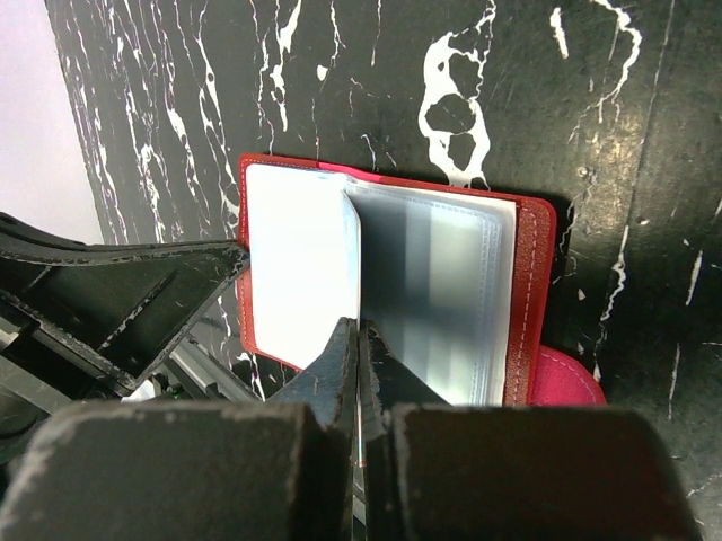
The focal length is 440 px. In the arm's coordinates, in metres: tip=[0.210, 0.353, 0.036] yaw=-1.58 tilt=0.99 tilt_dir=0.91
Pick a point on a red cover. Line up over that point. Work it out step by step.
Red cover: pixel (535, 214)
Going straight down, the gripper lands at: (392, 320)
Error right in the image ≈ 0.047 m
Error up in the image ≈ 0.044 m
Image right, in the arm's axes = (cos(yaw), sin(yaw)) = (cos(-1.58), sin(-1.58)) = (-0.009, -1.000)
Image up, in the arm's axes = (-sin(yaw), cos(yaw)) = (1.000, -0.009)
Move = error right × image right + error up × image up = 0.047 × (-0.009, -1.000) + 0.044 × (1.000, -0.009) = (0.044, -0.047) m
Target = tip + move = (0.210, 0.353) + (0.044, -0.047) = (0.254, 0.306) m
Length of the move = √(0.044² + (-0.047)²) = 0.064 m
Lined up to begin with (within 0.02 m)? 0.064 ≥ 0.02, so no
